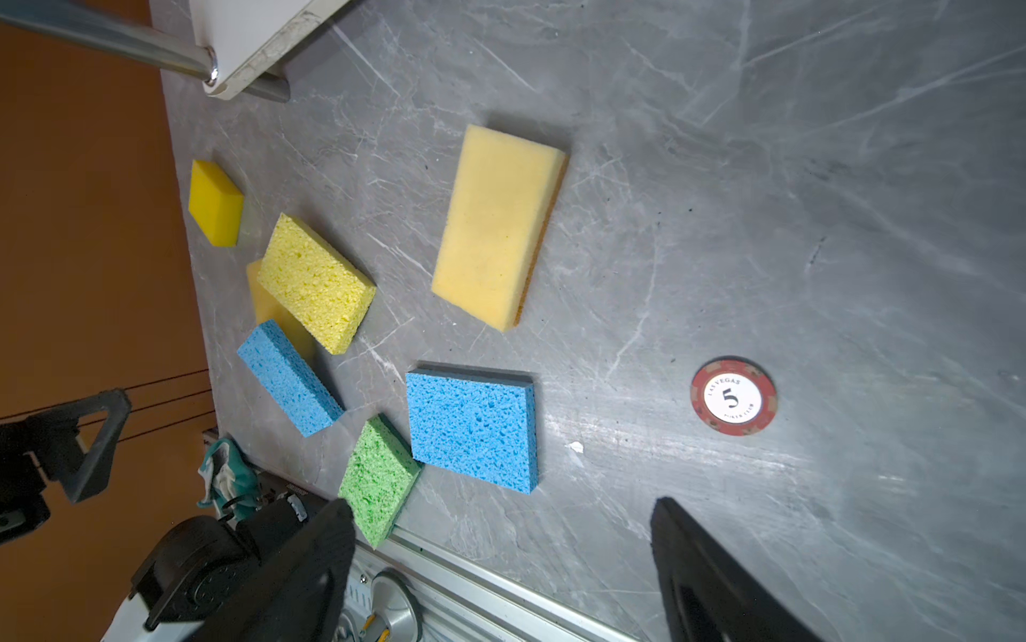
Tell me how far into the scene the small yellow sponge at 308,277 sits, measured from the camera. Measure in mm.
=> 350 mm.
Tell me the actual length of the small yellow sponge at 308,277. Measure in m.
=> 0.123 m.
